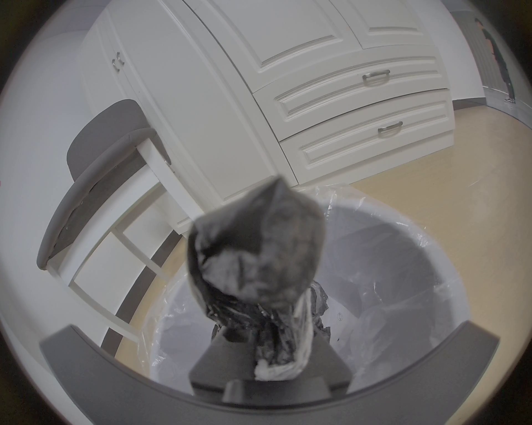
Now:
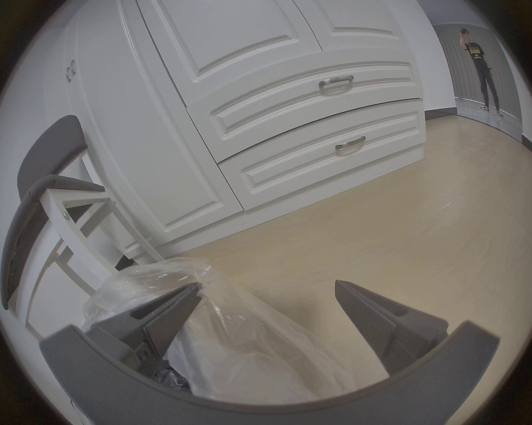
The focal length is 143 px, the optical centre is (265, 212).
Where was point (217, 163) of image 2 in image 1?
[278, 142]
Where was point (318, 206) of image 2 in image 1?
[363, 182]
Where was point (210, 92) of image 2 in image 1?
[274, 81]
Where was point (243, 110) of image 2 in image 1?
[302, 97]
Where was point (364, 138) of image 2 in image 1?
[401, 123]
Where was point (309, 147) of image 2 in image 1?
[356, 130]
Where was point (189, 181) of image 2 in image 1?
[252, 157]
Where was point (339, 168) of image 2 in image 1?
[381, 148]
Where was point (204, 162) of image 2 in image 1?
[267, 140]
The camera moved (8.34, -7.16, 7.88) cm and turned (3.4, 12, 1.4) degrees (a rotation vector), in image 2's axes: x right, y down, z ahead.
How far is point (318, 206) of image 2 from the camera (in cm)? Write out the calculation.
Same point in image 1: (363, 182)
Lens distortion: too large to triangulate
Depth ≈ 47.9 cm
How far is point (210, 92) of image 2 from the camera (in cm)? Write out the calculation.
Same point in image 1: (274, 81)
Lens distortion: too large to triangulate
Depth ≈ 28.8 cm
